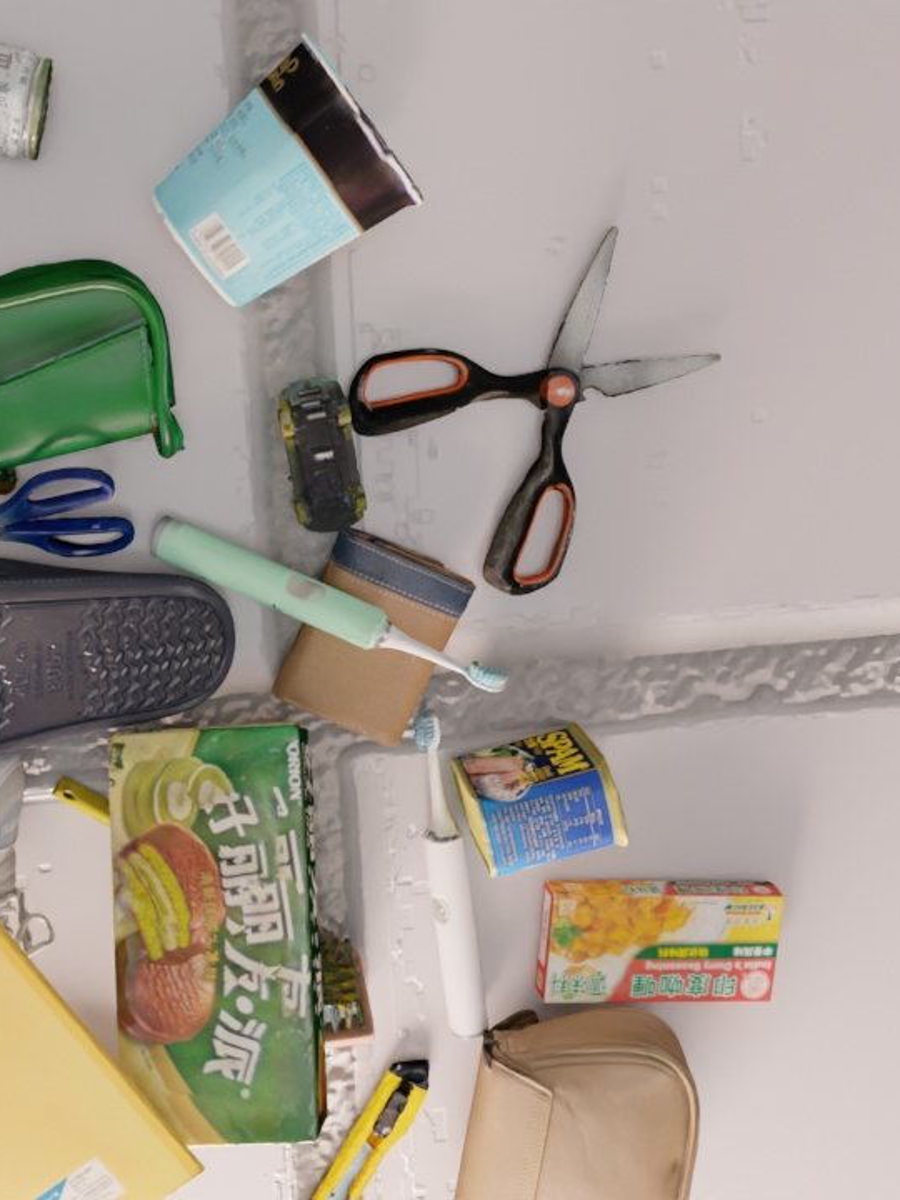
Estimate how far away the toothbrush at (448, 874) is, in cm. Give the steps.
Opposite edges: (428, 712), (467, 1037)
Physical size across the line of sight ≈ 20.8 cm
Size in the image = sqrt((467 - 428)^2 + (1037 - 712)^2) = 327 px
Focal length ≈ 1530 px
Depth = focal length * physical size / size in the image = 1530 * 20.8 / 327 = 97.3 cm
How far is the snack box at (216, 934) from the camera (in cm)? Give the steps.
Opposite edges: (206, 727), (224, 1143)
Physical size across the line of sight ≈ 24.4 cm
Size in the image = sqrt((224 - 206)^2 + (1143 - 727)^2) = 416 px
Depth = focal length * physical size / size in the image = 1530 * 24.4 / 416 = 89.7 cm
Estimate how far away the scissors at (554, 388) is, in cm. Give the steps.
Opposite edges: (381, 436), (616, 227)
Physical size across the line of sight ≈ 18.8 cm
Size in the image = sqrt((616 - 381)^2 + (436 - 227)^2) = 314 px
Depth = focal length * physical size / size in the image = 1530 * 18.8 / 314 = 91.6 cm
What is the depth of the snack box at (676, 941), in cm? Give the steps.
Opposite edges: (542, 941), (779, 941)
Physical size across the line of sight ≈ 15.5 cm
Size in the image = 779 - 542 = 237 px
Depth = focal length * physical size / size in the image = 1530 * 15.5 / 237 = 100.1 cm
